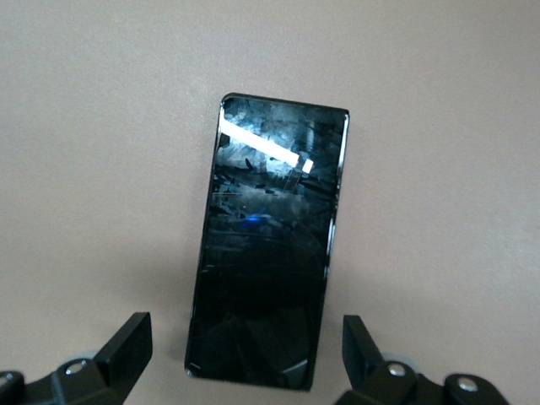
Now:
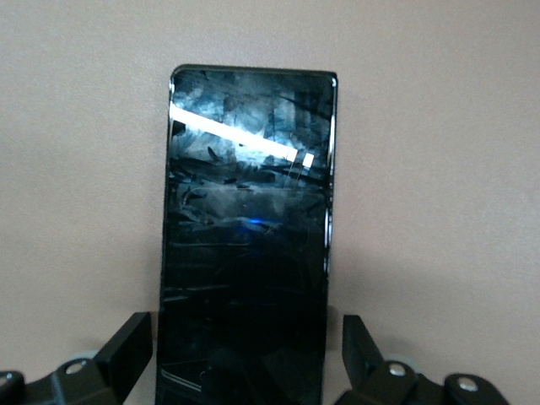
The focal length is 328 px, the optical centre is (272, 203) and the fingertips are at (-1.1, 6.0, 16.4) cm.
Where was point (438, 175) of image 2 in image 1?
[420, 196]
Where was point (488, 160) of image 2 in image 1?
[459, 187]
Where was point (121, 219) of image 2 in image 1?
[169, 208]
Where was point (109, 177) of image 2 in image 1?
[162, 174]
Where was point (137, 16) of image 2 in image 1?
[197, 50]
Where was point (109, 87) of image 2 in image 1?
[170, 103]
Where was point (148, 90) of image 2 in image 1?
[200, 108]
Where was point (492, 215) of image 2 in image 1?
[459, 231]
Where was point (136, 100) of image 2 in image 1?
[190, 115]
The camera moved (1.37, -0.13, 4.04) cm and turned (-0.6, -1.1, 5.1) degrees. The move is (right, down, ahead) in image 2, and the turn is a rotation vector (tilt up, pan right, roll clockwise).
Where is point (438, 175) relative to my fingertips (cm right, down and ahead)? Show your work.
Match in image 1: (420, 196)
Lens distortion: small
With the camera's turn undone = (420, 196) rotated by (0.6, 1.1, -5.1) degrees = (426, 179)
Disparity in x = 426 − 438 = -12 px
Pixels from centre = 426 − 272 = 154 px
Depth = (focal length × move right − pixels from centre × move ahead) / disparity = (328 × 1.37 − 154 × 4.04) / (-12) = (449.36 − 622.16) / (-12) = -172.8 / (-12) = 14.4 cm
Right of the camera = (x − centre x) × depth / focal length = (438 − 272) × 14.4 / 328 = 7.3 cm
Down from the camera = (y − centre y) × depth / focal length = (175 − 203) × 14.4 / 328 = -1.2 cm
Offset = (right, down, depth) − fingertips = (7.3, -1.2, 14.4) − (-1.1, 6.0, 16.4) = (8.4, -7.2, -2.0) cm
Between the fingers? no
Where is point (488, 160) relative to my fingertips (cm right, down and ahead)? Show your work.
Match in image 1: (459, 187)
Lens distortion: small
With the camera's turn undone = (459, 187) rotated by (0.6, 1.1, -5.1) degrees = (465, 166)
Disparity in x = 465 − 488 = -23 px
Pixels from centre = 465 − 272 = 193 px
Depth = (focal length × move right − pixels from centre × move ahead) / disparity = (328 × 1.37 − 193 × 4.04) / (-23) = (449.36 − 779.72) / (-23) = -330.36 / (-23) = 14.4 cm
Right of the camera = (x − centre x) × depth / focal length = (488 − 272) × 14.4 / 328 = 9.5 cm
Down from the camera = (y − centre y) × depth / focal length = (160 − 203) × 14.4 / 328 = -1.9 cm
Offset = (right, down, depth) − fingertips = (9.5, -1.9, 14.4) − (-1.1, 6.0, 16.4) = (10.6, -7.9, -2.0) cm
Between the fingers? no
